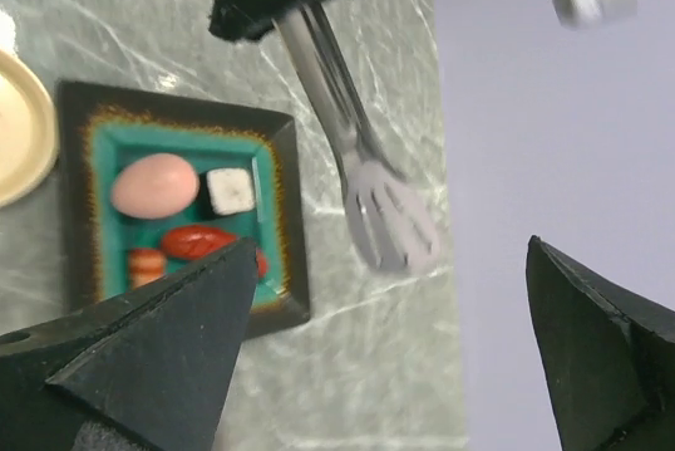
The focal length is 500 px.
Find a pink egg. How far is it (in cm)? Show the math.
Position in the image: (158, 185)
Endpoints: (140, 160), (168, 215)
Apparent span = sqrt((168 - 140)^2 + (215 - 160)^2) = 62 px
Physical span: about 4.4 cm
Depth = focal length * physical span / apparent span = 500 * 4.4 / 62 = 35.5 cm
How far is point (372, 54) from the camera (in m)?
0.66
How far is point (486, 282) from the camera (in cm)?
70.2
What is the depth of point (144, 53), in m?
0.41
